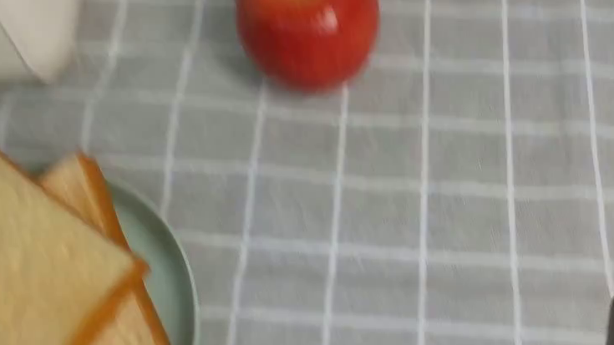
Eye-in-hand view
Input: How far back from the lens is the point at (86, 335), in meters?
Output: Roughly 0.364 m from the viewpoint.
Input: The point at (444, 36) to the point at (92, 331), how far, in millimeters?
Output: ~265 mm
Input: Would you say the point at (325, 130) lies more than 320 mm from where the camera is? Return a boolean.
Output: True
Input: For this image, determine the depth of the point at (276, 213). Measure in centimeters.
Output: Roughly 42.4 cm from the viewpoint.
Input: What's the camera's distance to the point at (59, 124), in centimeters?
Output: The depth is 45.7 cm.
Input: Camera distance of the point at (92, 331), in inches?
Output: Somewhere near 14.4 in.
